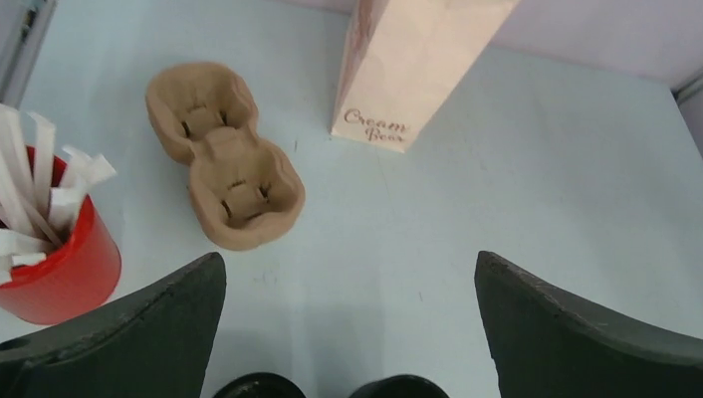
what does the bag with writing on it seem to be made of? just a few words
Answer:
light-coloured paper
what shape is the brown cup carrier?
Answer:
it's like a figure eight, with two rounded hollows joined at a narrow middle.
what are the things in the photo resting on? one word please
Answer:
table
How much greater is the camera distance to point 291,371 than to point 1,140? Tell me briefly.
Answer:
By about 149 millimeters.
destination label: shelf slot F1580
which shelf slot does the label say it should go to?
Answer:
it should go to shelf slot F1580.
